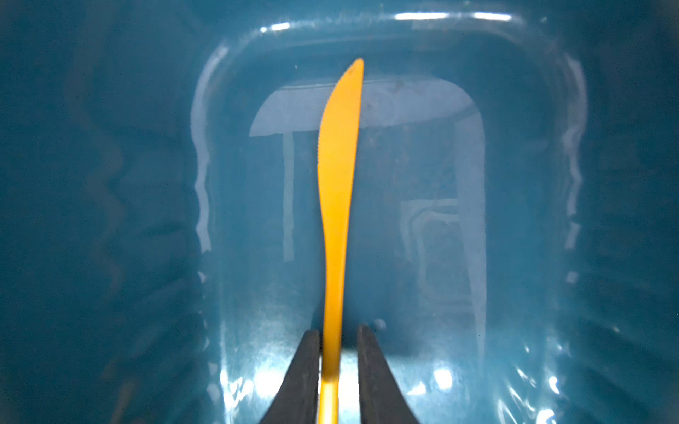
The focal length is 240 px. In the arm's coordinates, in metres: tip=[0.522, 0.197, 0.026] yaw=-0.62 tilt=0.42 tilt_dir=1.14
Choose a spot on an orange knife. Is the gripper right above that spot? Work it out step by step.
Orange knife: at (336, 183)
Where the gripper would land: (332, 341)
Gap right in the picture ≈ 0.003 m
Gap up in the picture ≈ 0.058 m
Picture right, in the arm's axes = (cos(yaw), sin(yaw)) = (cos(-0.62), sin(-0.62)) = (0.814, -0.581)
Picture up, in the arm's axes = (-sin(yaw), cos(yaw)) = (0.581, 0.814)
Move = gap right × picture right + gap up × picture up = 0.003 × (0.814, -0.581) + 0.058 × (0.581, 0.814) = (0.036, 0.045) m
New position = tip + move = (0.522, 0.197) + (0.036, 0.045) = (0.558, 0.242) m
Distance to move = √(0.036² + 0.045²) = 0.058 m
Lined up (within 0.02 m)? 0.058 ≥ 0.02, so no
